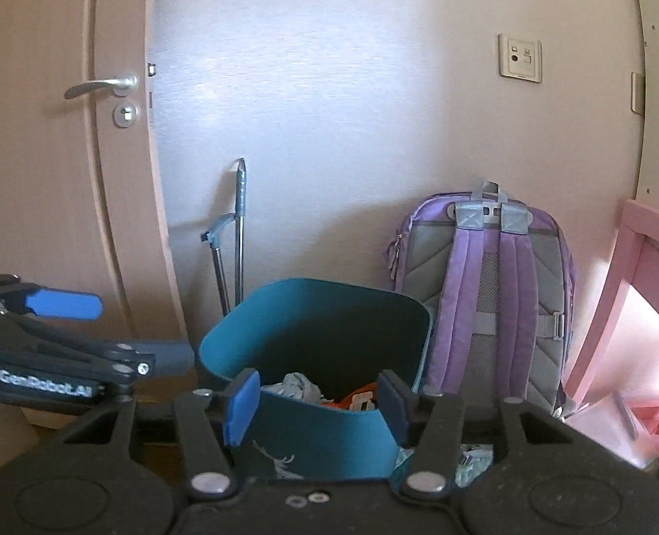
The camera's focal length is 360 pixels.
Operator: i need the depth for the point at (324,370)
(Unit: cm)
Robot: 55.4 cm
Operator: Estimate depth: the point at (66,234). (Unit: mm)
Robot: 687 mm
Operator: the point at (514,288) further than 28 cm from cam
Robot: Yes
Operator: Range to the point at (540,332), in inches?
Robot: 20.8 in
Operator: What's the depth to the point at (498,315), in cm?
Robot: 55.8 cm
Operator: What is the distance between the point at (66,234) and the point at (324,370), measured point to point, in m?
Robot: 0.667 m
